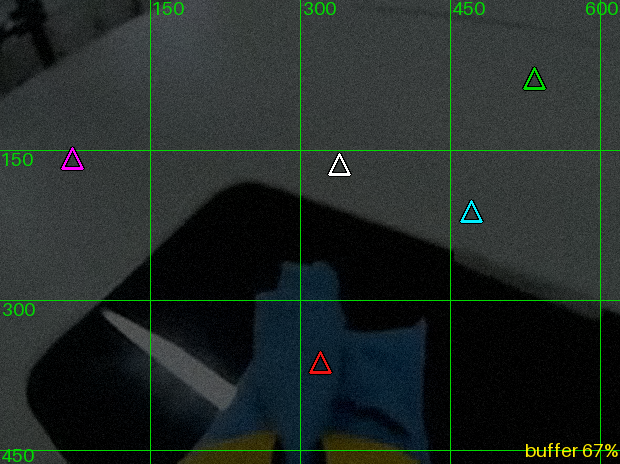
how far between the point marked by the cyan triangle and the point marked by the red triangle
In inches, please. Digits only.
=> 4.7
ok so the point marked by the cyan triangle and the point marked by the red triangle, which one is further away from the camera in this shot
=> point marked by the cyan triangle
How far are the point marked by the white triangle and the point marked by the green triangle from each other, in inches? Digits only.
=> 6.9
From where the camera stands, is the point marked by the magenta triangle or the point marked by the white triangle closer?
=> point marked by the white triangle
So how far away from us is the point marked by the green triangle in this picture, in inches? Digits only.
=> 11.4
